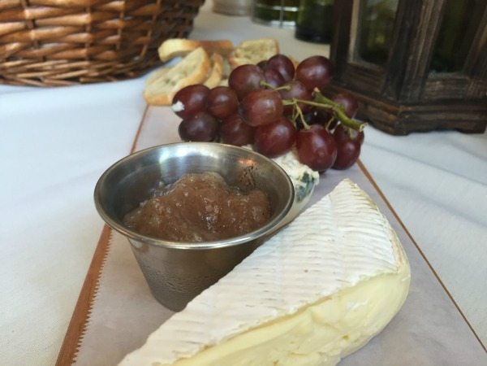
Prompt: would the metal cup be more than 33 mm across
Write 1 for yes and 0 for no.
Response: 1

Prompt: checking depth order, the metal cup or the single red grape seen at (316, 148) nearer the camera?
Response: the metal cup

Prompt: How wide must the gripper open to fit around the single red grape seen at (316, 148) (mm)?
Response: 22 mm

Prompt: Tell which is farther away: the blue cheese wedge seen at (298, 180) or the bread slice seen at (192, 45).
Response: the bread slice

